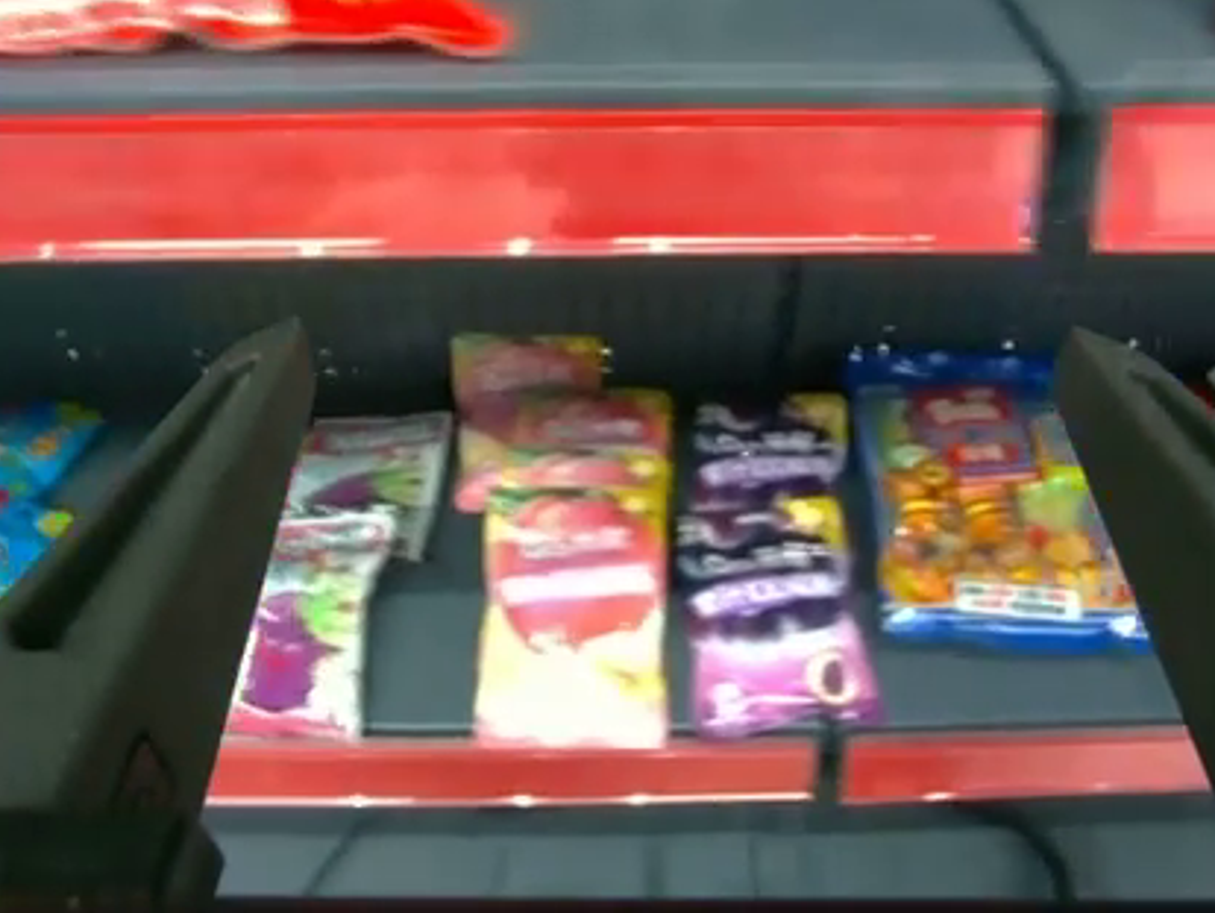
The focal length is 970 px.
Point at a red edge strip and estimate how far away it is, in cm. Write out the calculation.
Pixel: (485, 180)
Endpoints: (361, 112), (363, 255)
Apparent size = sqrt((363 - 361)^2 + (255 - 112)^2) = 143 px
True size: about 4.2 cm
Depth = focal length * true size / apparent size = 970 * 4.2 / 143 = 28.5 cm
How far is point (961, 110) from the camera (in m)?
0.277
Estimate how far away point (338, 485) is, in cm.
67.3
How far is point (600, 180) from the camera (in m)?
0.288
